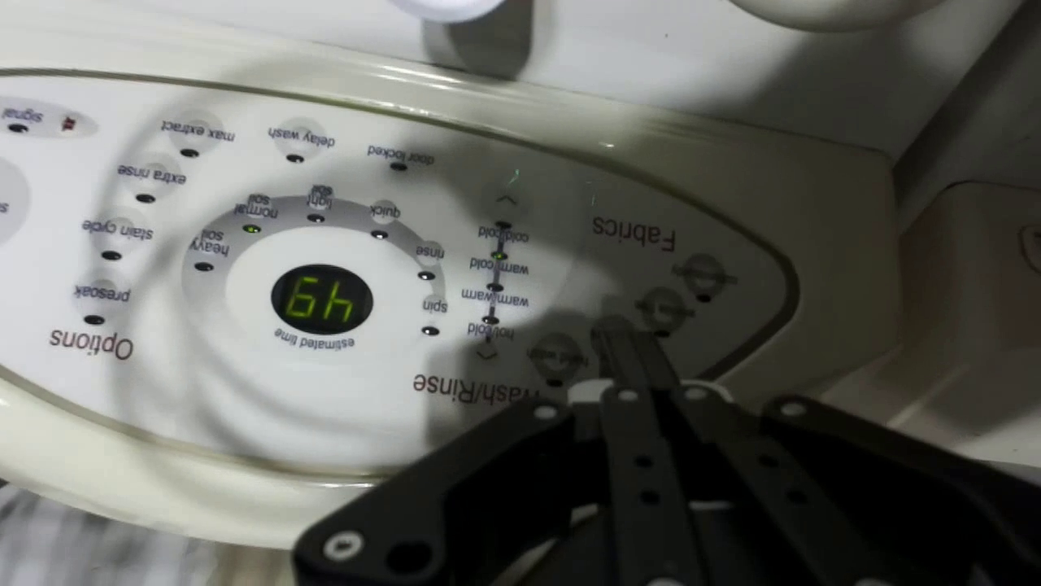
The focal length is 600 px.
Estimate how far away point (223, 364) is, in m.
0.20
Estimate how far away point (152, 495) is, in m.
0.19
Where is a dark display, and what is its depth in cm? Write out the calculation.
Pixel: (320, 294)
Edge pixels: (272, 299), (372, 299)
Apparent size = 372 - 272 = 100 px
True size: about 3.4 cm
Depth = focal length * true size / apparent size = 600 * 3.4 / 100 = 20.4 cm
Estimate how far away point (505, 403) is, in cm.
20.6
